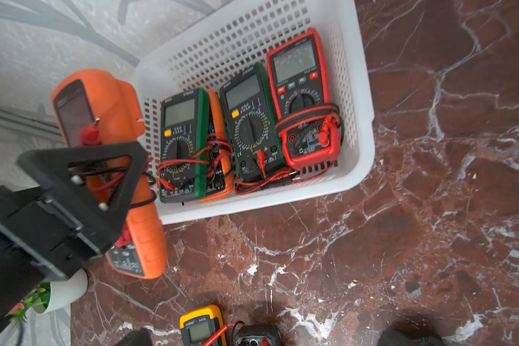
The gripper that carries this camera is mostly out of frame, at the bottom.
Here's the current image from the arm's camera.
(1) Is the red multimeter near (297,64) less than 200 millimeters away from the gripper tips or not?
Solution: no
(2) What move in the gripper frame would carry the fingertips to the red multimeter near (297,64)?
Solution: 46 millimeters right, 100 millimeters up, 318 millimeters forward
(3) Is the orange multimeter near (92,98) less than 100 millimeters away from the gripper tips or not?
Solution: no
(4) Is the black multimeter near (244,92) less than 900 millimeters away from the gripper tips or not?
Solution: yes
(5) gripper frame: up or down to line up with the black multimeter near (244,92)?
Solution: up
